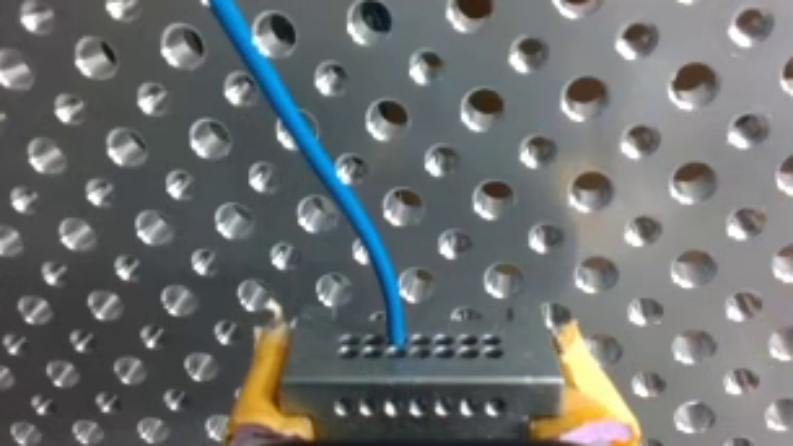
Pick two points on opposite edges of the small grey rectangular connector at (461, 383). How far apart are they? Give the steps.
Physical size ≈ 4.0 cm
Endpoints: (284, 373), (561, 390)
Size in pixels = sqrt((561 - 284)^2 + (390 - 373)^2) = 278 px
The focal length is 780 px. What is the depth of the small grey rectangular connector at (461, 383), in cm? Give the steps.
Depth = focal length * physical size / size in pixels = 780 * 4.0 / 278 = 11.2 cm
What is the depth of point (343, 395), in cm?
11.4
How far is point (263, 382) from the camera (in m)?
0.12
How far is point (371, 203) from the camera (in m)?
0.17
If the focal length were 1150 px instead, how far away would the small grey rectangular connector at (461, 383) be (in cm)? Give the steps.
Depth = focal length * physical size / size in pixels = 1150 * 4.0 / 278 = 16.5 cm
